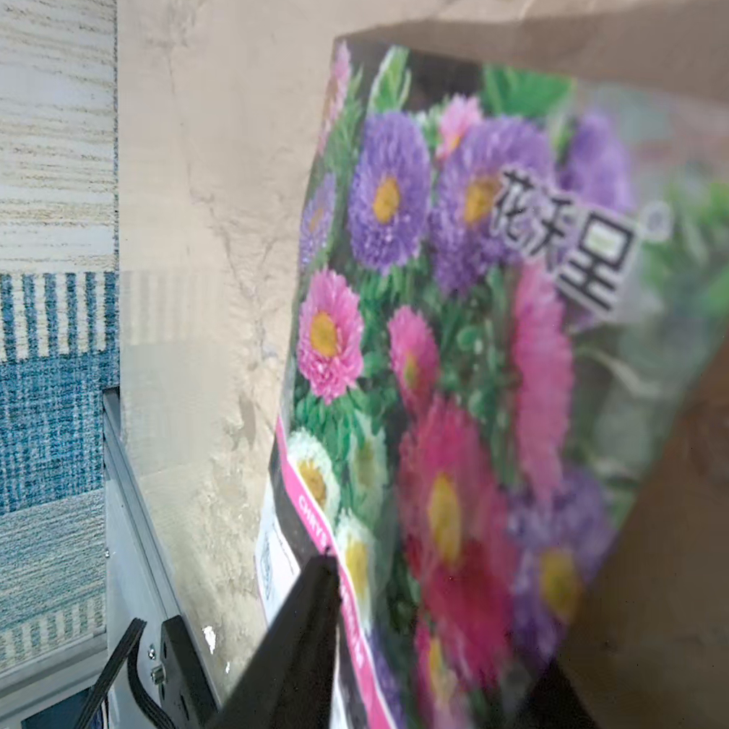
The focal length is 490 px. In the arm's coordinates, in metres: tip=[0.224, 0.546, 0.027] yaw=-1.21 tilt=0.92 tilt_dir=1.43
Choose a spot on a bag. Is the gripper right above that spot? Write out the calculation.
Bag: at (465, 302)
Where the gripper would land: (403, 589)
Gap right in the image ≈ 0.018 m
Gap up in the image ≈ 0.053 m
Image right, in the arm's axes = (cos(yaw), sin(yaw)) = (cos(-1.21), sin(-1.21)) = (0.353, -0.936)
Image up, in the arm's axes = (-sin(yaw), cos(yaw)) = (0.936, 0.353)
Move = gap right * image right + gap up * image up = 0.018 * (0.353, -0.936) + 0.053 * (0.936, 0.353) = (0.056, 0.002) m
New position = tip + move = (0.224, 0.546) + (0.056, 0.002) = (0.280, 0.548) m
Distance to move = sqrt(0.056^2 + 0.002^2) = 0.056 m
Lined up (within 0.02 m)? 0.056 >= 0.02, so no
